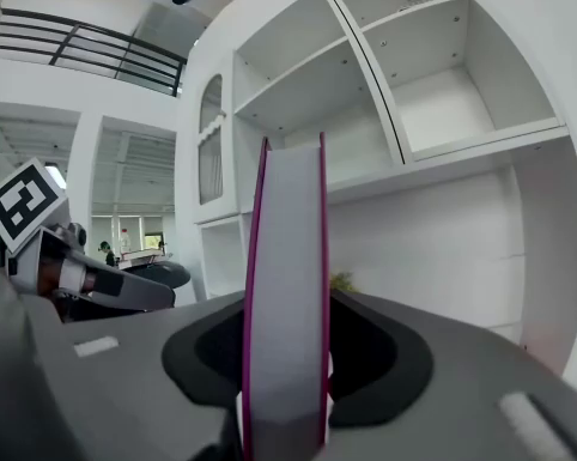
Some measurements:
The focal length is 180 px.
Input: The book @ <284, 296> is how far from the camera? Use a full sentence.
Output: The camera sees the book @ <284, 296> at a depth of 8.1 cm.
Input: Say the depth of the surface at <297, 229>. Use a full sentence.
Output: The estimated depth of the surface at <297, 229> from the camera is 8.7 cm.
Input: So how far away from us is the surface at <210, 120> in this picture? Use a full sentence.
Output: The distance between the camera and the surface at <210, 120> comes out to 58.1 cm.
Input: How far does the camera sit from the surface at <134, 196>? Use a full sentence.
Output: Measured from the camera, the surface at <134, 196> is 372.2 cm away.
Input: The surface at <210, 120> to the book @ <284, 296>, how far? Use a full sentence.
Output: Taking depth into account, the surface at <210, 120> and the book @ <284, 296> are 72.8 cm apart.
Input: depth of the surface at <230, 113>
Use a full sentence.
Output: The surface at <230, 113> has a depth from the camera of 48.3 cm.
